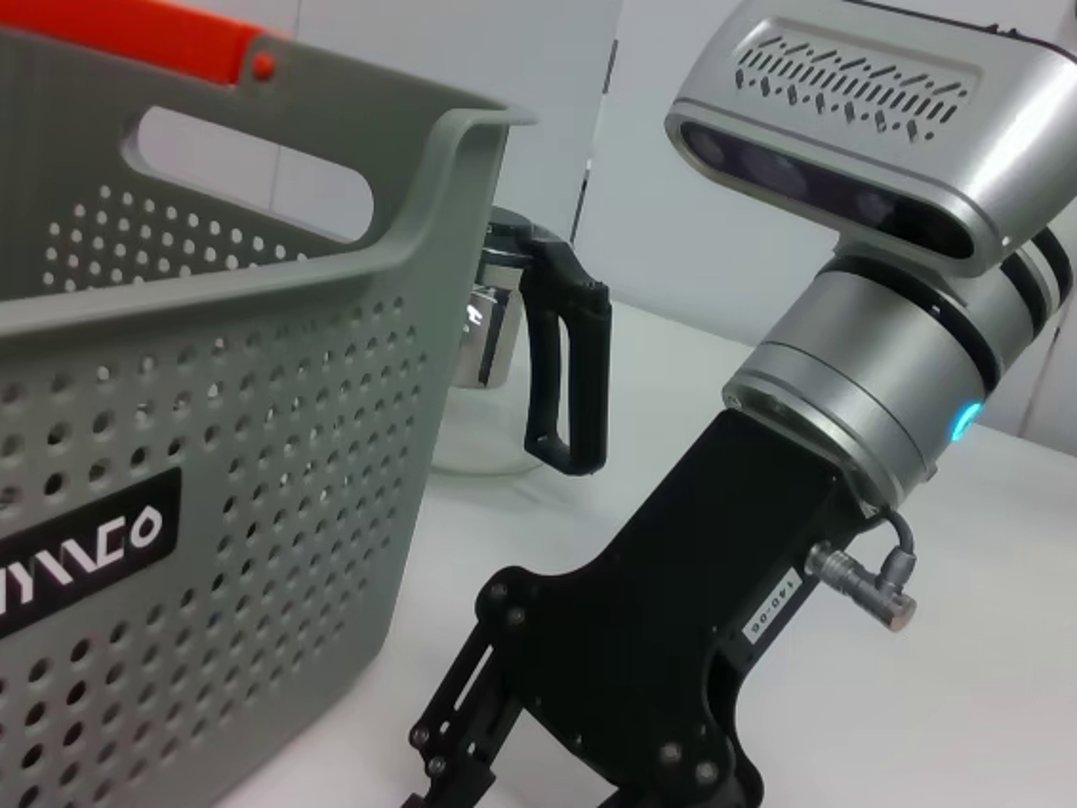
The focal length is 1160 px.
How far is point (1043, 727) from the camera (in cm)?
47.1
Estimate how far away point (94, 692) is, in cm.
25.4
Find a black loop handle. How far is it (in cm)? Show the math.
Pixel: (555, 284)
Edges: (566, 244), (566, 473)
Size in the image = 473 - 244 = 229 px
Physical size ≈ 10.9 cm
Distance from the camera = focal length · physical size / size in the image = 1160 · 10.9 / 229 = 55.2 cm
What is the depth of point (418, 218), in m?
0.301
